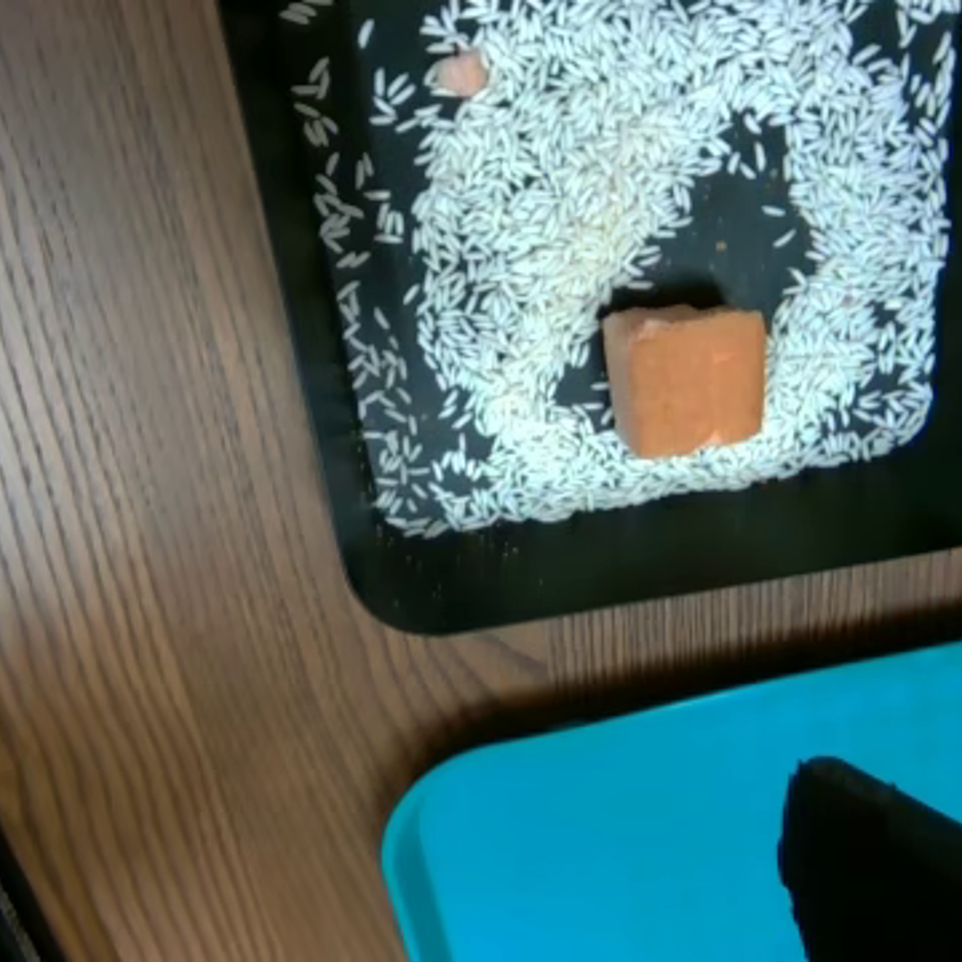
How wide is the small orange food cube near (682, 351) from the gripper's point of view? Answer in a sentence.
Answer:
Side to side, the width of the small orange food cube near (682, 351) is about 39 millimetres.
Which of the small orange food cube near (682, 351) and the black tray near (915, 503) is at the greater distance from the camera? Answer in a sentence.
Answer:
Of the small orange food cube near (682, 351) and the black tray near (915, 503), the one with the larger depth is the black tray.
